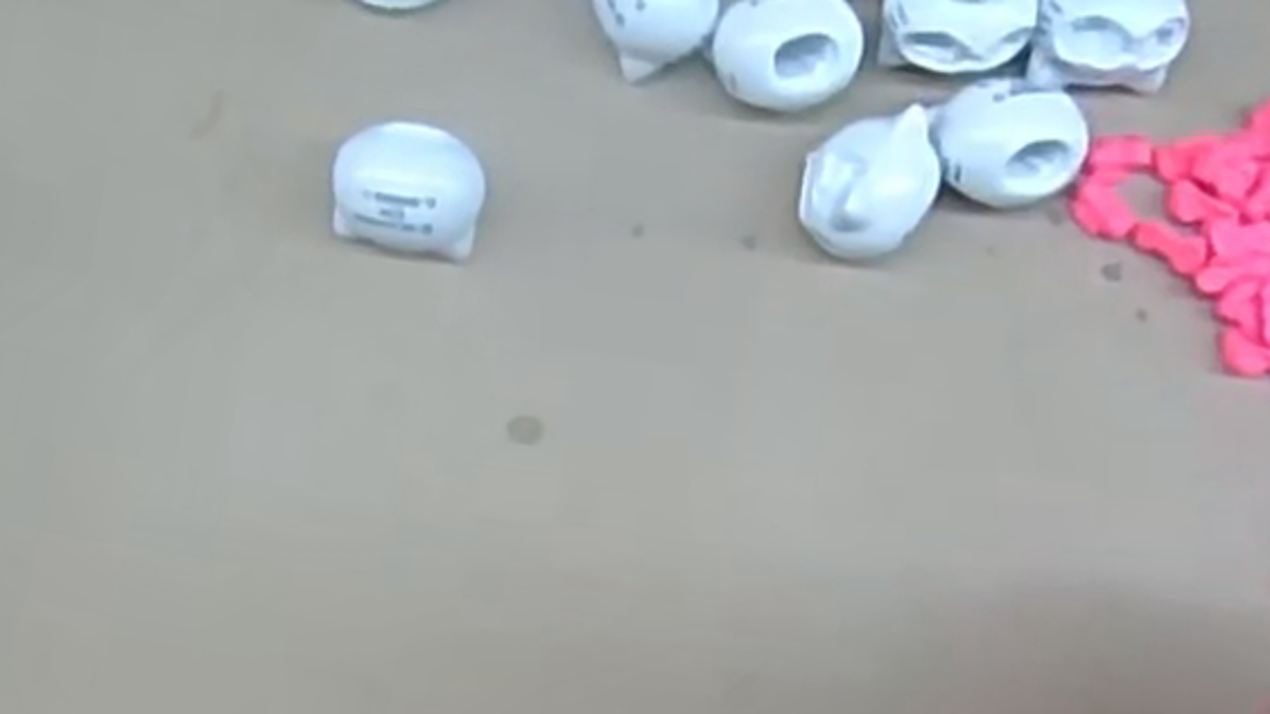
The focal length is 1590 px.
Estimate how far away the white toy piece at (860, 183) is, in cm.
27.8
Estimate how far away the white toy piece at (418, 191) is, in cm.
28.0
